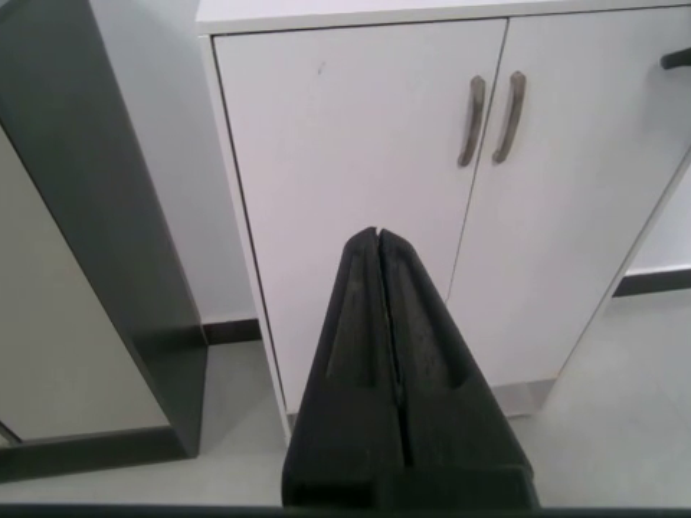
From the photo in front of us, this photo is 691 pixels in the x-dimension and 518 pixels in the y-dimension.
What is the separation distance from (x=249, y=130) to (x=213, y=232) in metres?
0.487

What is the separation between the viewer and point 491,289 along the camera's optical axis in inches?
25.84

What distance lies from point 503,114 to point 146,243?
1.792 ft

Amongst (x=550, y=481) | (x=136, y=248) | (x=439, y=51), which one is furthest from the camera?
(x=550, y=481)

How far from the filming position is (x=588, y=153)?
50.9cm

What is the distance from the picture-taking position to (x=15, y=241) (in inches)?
18.69

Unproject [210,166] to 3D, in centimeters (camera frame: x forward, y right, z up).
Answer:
(77.9, -22.1, 15.2)

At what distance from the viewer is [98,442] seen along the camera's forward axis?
84.1 cm

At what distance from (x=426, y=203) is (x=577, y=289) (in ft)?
1.004

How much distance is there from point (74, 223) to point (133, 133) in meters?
0.263

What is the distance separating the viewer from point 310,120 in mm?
427

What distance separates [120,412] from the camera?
739 millimetres

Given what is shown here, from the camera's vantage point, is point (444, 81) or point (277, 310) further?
point (277, 310)

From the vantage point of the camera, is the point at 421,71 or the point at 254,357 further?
the point at 254,357

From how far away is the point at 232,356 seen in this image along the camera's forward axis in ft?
3.472

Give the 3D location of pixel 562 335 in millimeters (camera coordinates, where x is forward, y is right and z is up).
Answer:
(766, 348, -124)

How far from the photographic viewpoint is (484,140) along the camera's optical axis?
47.8cm

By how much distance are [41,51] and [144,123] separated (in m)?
0.250

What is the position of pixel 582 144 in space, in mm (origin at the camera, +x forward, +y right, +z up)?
(499, 247, 119)

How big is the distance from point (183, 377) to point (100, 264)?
37.3cm

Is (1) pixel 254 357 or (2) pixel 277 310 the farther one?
(1) pixel 254 357

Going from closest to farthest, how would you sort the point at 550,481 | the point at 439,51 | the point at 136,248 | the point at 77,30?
the point at 439,51, the point at 77,30, the point at 136,248, the point at 550,481

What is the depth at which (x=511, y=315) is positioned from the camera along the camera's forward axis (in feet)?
2.327
